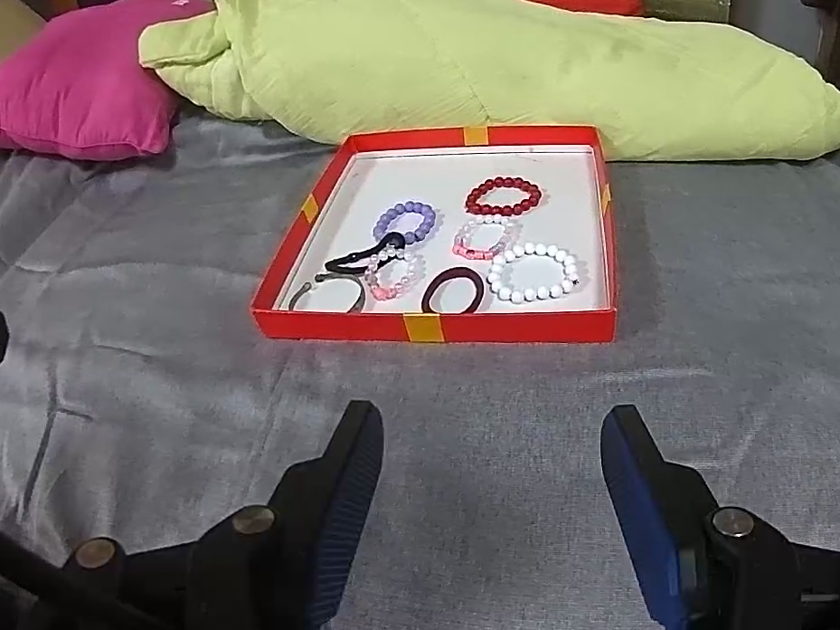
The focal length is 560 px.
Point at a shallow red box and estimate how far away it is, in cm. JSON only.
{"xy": [524, 143], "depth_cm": 57.0}
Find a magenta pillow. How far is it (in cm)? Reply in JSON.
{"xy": [78, 94], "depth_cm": 58.8}
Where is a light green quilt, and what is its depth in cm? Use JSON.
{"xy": [314, 41], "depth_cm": 56.1}
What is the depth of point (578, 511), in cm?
28.3
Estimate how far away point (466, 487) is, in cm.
30.0
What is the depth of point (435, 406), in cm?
34.5
